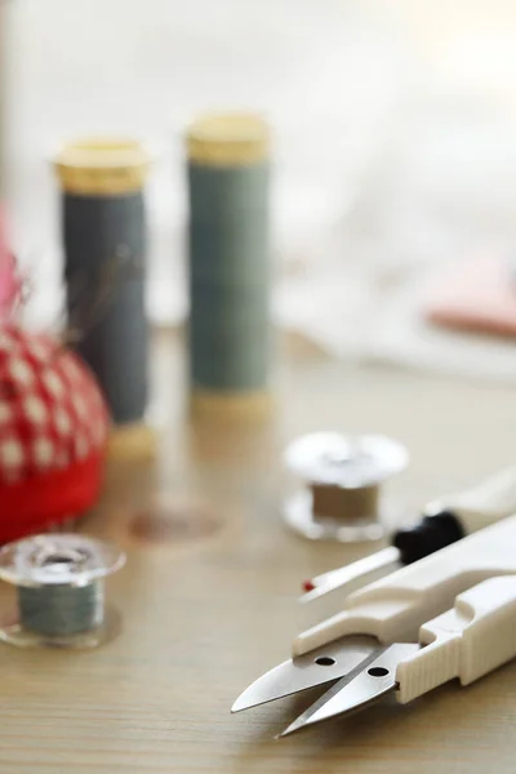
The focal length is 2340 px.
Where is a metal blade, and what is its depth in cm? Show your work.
Location: (307, 671)
Edge pixels: (231, 707), (377, 640)
Apparent span = sqrt((377 - 231)^2 + (707 - 640)^2) = 161 px
Physical span ≈ 2.4 cm
Distance from the camera = focal length * physical span / apparent span = 2340 * 2.4 / 161 = 34.9 cm
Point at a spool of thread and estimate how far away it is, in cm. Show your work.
Location: (109, 274)
Edge pixels: (96, 139), (127, 452)
Apparent span = sqrt((127 - 96)^2 + (452 - 139)^2) = 315 px
Physical span ≈ 5.9 cm
Distance from the camera = focal length * physical span / apparent span = 2340 * 5.9 / 315 = 43.8 cm
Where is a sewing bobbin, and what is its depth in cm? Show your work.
Location: (341, 485)
Edge pixels: (301, 534), (381, 436)
Apparent span = sqrt((381 - 301)^2 + (534 - 436)^2) = 127 px
Physical span ≈ 2.2 cm
Distance from the camera = focal length * physical span / apparent span = 2340 * 2.2 / 127 = 40.5 cm
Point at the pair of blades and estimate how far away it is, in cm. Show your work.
Location: (336, 667)
Edge pixels: (232, 706), (418, 649)
Apparent span = sqrt((418 - 232)^2 + (706 - 649)^2) = 195 px
Physical span ≈ 2.9 cm
Distance from the camera = focal length * physical span / apparent span = 2340 * 2.9 / 195 = 34.8 cm
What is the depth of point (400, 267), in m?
0.570
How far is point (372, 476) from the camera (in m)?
0.409
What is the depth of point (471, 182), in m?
0.598
